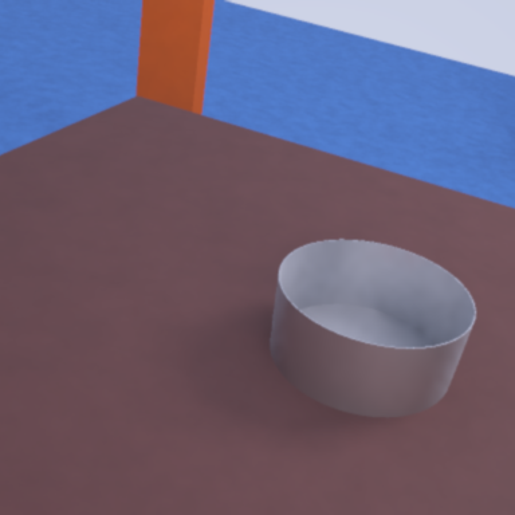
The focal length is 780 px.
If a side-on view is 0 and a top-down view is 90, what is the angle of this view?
29°
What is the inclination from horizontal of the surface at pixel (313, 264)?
88°
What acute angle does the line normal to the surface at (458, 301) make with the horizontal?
2°
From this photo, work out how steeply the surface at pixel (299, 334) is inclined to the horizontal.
88°
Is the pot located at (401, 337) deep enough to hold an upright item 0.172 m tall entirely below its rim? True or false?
false
